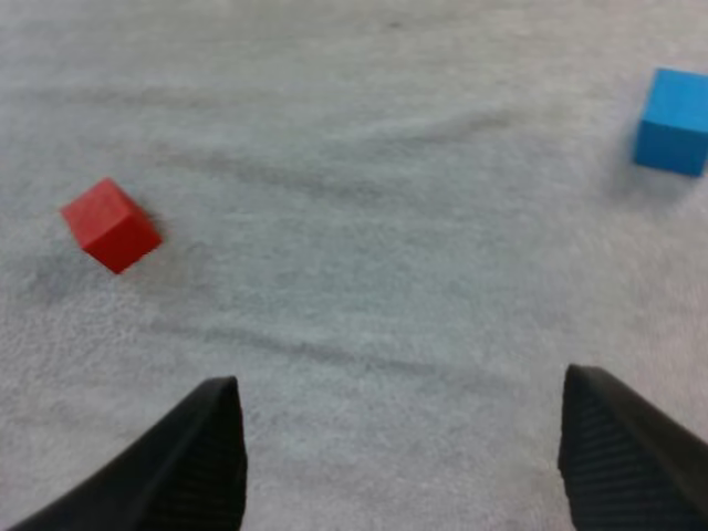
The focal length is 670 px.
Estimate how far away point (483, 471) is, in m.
0.35
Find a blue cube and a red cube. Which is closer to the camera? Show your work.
Blue cube: at (675, 136), depth ≈ 37.4 cm
Red cube: at (111, 226), depth ≈ 43.2 cm
Depths: 37.4 < 43.2
Answer: blue cube
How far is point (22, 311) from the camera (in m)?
0.47
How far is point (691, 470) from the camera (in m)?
0.08
